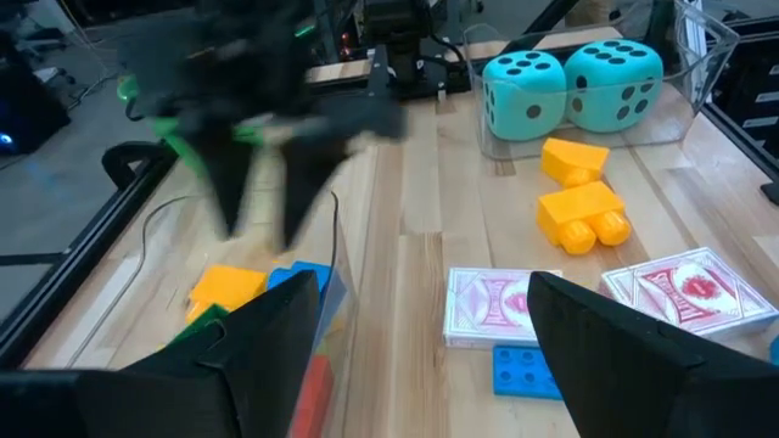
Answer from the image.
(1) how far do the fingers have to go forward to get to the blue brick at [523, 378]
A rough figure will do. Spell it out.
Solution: Twelve centimetres
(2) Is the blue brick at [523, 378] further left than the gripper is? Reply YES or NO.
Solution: NO
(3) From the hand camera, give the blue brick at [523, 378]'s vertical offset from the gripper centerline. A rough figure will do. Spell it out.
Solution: Down fourteen centimetres
